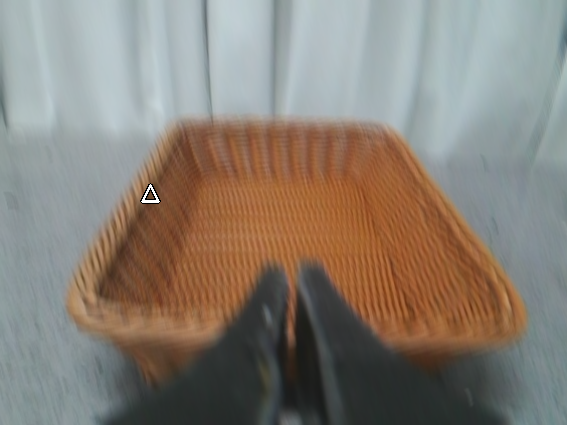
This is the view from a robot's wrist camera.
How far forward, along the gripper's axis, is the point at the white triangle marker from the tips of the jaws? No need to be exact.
Approximately 259 mm.
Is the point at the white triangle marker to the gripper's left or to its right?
Going by the photo, left.
